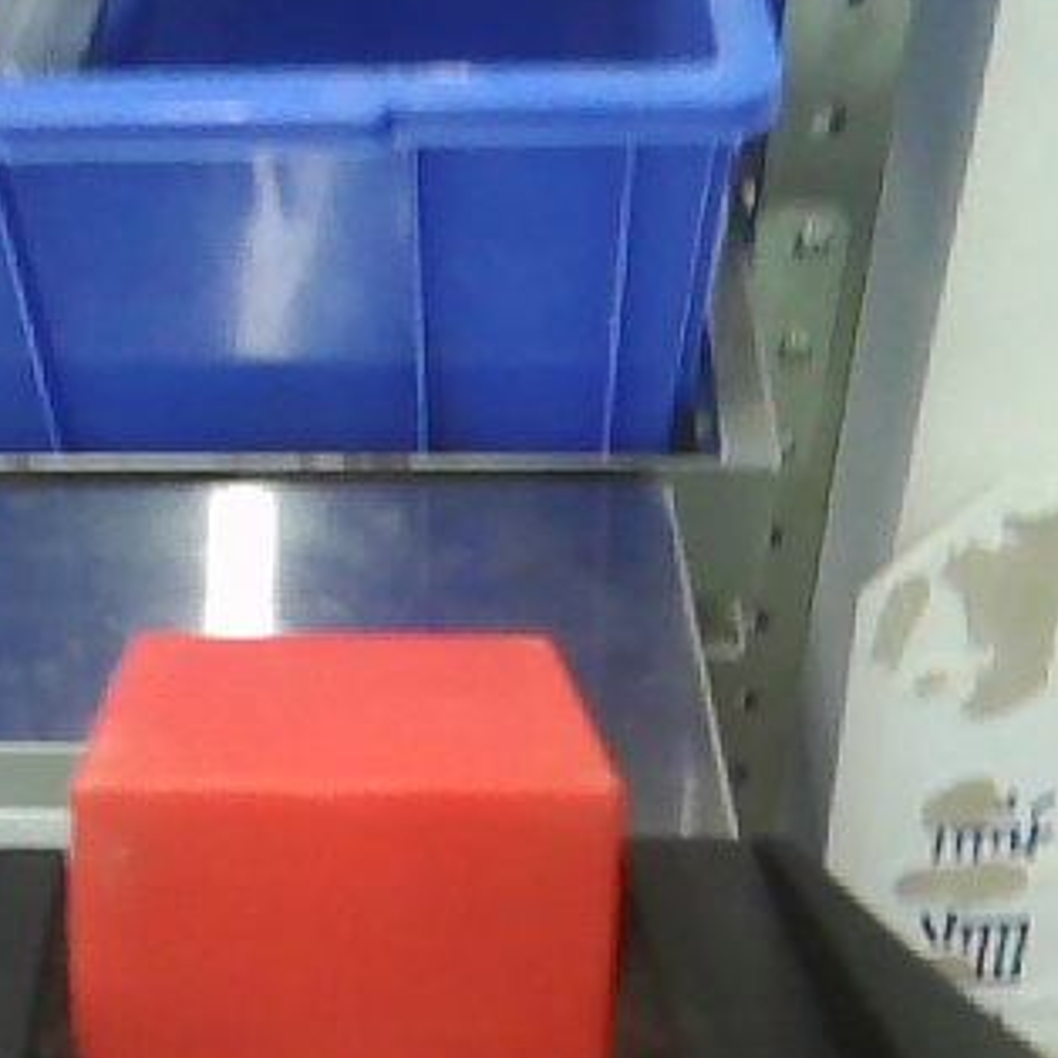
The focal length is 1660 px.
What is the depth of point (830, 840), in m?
0.938
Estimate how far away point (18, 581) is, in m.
0.543
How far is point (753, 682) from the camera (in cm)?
82.2
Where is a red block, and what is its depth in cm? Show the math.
Location: (348, 857)
Endpoints: (71, 946), (610, 955)
Size in the image = sqrt((610 - 71)**2 + (955 - 946)**2) = 539 px
Actual size ~ 3.3 cm
Depth = focal length * actual size / size in the image = 1660 * 3.3 / 539 = 10.2 cm
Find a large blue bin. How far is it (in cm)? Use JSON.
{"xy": [372, 183], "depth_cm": 51.9}
